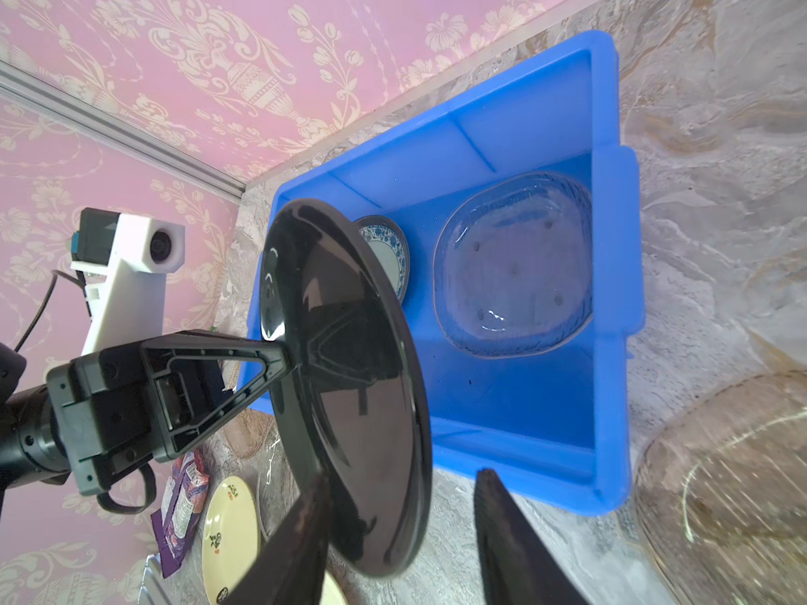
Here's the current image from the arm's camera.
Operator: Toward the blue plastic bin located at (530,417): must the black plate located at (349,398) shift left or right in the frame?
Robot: right
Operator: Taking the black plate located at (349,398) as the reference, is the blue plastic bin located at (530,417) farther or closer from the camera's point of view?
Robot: farther
